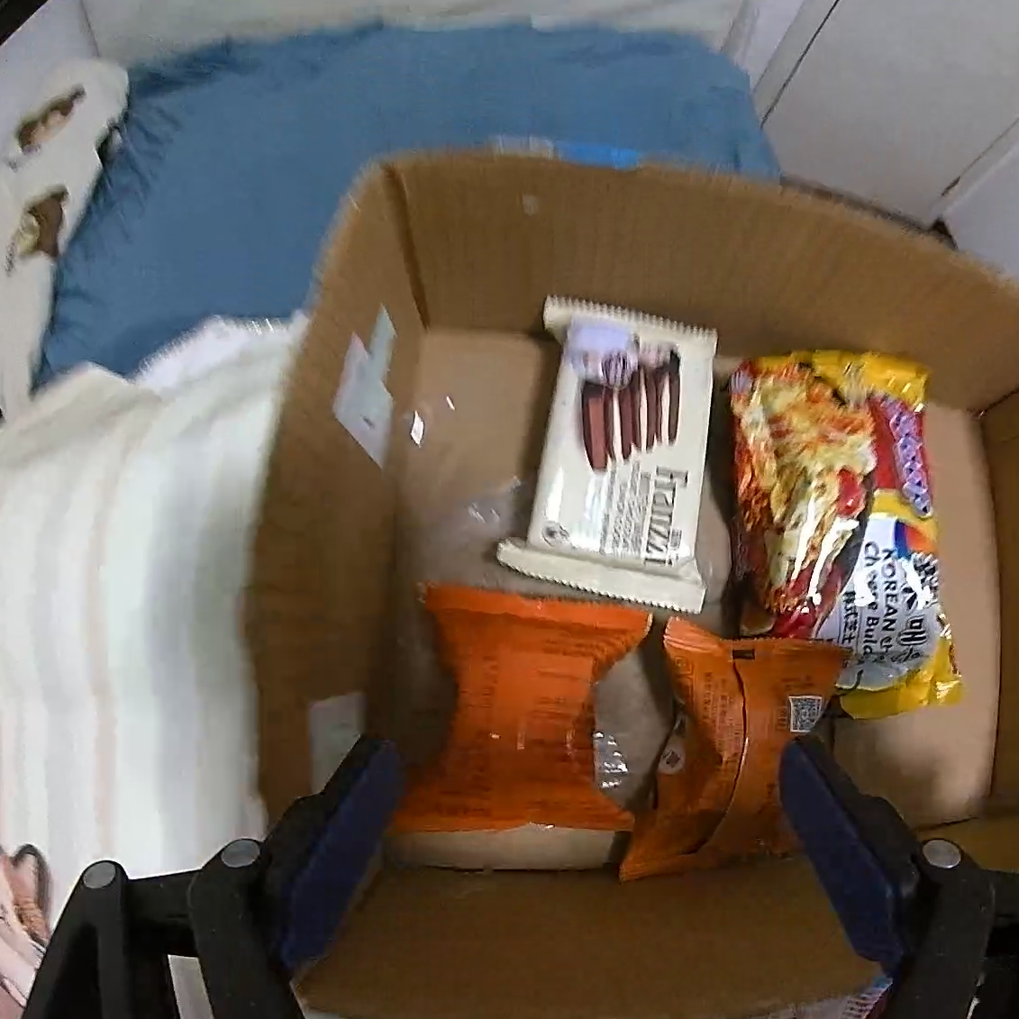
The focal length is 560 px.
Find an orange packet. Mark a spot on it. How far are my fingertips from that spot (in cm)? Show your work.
Where the fingertips would meet: pixel (582, 731), depth ≈ 13.1 cm
Orange packet: pixel (526, 664), depth ≈ 18.6 cm
Ahead = object depth - fingertip depth = 18.6 - 13.1 = 5.5 cm
Right of the fingertips ≈ -1.9 cm
Down from the fingertips ≈ -0.8 cm
Straight-line distance = √(ahead² + right² + down²) = √(5.5² + (-1.9)² + (-0.8)²) = 5.9 cm
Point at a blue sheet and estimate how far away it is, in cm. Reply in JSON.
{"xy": [205, 229], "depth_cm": 50.4}
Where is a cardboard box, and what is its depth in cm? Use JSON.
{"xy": [460, 245], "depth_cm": 16.5}
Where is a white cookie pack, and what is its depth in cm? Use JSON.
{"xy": [621, 472], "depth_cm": 19.2}
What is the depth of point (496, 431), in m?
0.219
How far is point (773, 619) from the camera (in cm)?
19.6
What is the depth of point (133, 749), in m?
0.180
